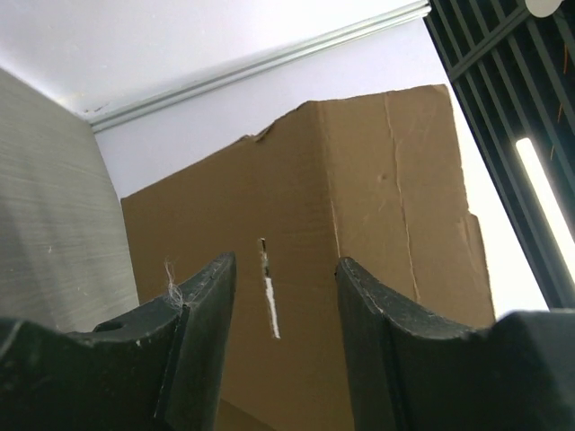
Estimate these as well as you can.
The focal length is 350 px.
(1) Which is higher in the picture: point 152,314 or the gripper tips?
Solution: The gripper tips.
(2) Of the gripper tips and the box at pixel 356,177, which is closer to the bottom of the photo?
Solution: The gripper tips.
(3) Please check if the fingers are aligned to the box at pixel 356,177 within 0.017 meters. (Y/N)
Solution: N.
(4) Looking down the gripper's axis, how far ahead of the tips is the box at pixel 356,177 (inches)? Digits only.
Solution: 1.3
